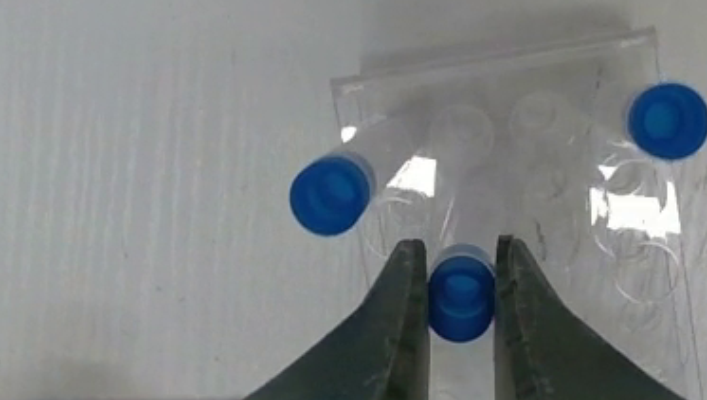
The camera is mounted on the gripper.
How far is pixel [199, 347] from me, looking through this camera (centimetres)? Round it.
The depth is 24 centimetres.
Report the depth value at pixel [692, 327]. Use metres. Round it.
0.22 metres, roughly.
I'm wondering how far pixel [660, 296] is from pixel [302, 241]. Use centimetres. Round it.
10 centimetres
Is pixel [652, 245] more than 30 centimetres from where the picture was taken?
No.
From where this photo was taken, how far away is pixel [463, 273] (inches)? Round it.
The depth is 5 inches.
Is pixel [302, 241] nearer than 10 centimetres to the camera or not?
No.
